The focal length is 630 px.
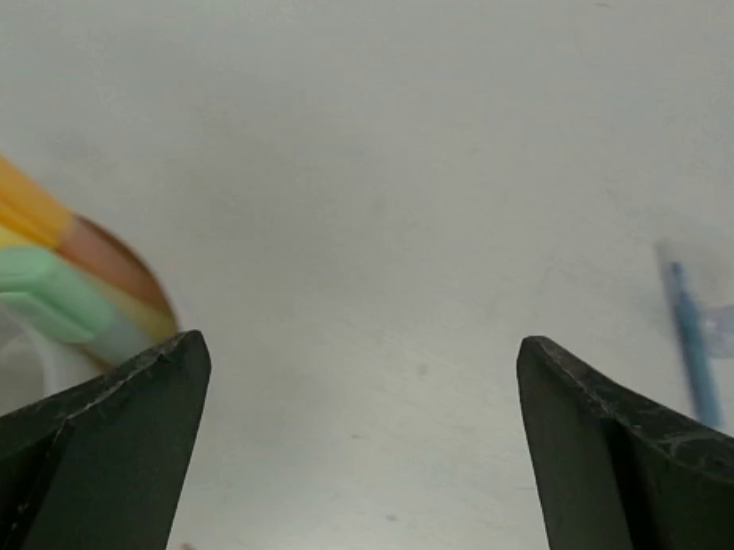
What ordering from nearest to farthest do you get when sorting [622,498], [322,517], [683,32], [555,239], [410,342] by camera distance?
[622,498] → [322,517] → [410,342] → [555,239] → [683,32]

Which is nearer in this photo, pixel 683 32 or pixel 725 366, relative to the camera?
pixel 725 366

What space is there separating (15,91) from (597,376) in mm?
352

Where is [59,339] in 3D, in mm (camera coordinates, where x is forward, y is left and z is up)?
(224, 109, -23)

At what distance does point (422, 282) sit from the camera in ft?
1.186

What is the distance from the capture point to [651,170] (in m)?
0.396

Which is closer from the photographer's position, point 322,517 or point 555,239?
point 322,517

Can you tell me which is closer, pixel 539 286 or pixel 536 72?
pixel 539 286

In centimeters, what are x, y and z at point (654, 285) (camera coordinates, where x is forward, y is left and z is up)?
(38.3, -17.8, -0.6)

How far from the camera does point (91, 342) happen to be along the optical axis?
0.232m

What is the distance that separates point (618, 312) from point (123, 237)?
289mm

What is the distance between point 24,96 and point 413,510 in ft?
1.019

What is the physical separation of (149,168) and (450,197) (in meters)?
0.172

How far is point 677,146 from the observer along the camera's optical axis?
0.402 metres

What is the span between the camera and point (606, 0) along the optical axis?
413mm

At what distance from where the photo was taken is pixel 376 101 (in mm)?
376

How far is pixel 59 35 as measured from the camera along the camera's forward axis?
355mm

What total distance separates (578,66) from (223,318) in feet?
0.896

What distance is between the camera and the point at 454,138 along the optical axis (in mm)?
380

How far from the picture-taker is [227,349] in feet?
1.114

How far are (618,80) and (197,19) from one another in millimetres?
266

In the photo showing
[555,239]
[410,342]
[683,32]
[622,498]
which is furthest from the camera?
[683,32]

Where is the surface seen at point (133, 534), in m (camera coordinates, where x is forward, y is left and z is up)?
(0.109, 0.040, -0.045)
